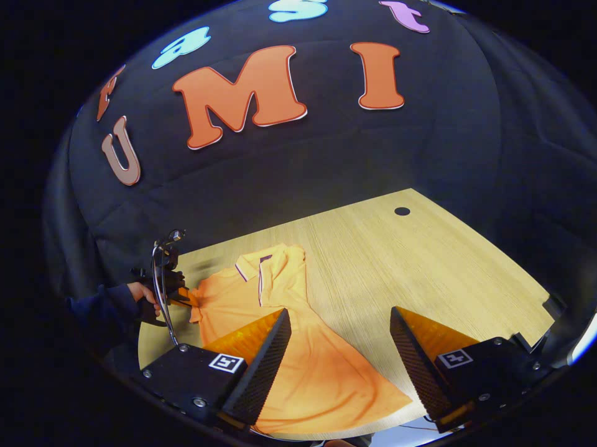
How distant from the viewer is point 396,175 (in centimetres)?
63.5

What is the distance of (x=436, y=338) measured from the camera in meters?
0.073

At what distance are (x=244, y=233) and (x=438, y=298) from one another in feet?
2.153

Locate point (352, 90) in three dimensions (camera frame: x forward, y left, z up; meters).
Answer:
(0.430, -0.130, 0.431)

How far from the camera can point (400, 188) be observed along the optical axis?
2.213ft

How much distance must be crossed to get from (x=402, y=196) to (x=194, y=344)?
86.1 cm

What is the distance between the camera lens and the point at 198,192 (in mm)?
602

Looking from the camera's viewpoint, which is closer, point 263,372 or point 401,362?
point 263,372

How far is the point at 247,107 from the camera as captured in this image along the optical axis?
1.460ft

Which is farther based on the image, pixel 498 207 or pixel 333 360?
pixel 498 207

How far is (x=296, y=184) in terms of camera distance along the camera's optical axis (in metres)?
0.631

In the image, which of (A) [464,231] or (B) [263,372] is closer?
(B) [263,372]

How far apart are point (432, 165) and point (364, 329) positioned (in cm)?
66.0

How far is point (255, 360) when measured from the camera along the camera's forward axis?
7.7 centimetres

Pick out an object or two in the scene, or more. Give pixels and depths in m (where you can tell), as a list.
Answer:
- dark sleeve [102,310]
- shirt [314,373]: 0.242 m

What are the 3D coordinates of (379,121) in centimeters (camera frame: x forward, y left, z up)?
(49.8, -23.0, 35.6)

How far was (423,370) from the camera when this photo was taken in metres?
0.054

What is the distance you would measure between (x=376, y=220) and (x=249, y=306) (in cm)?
45.9
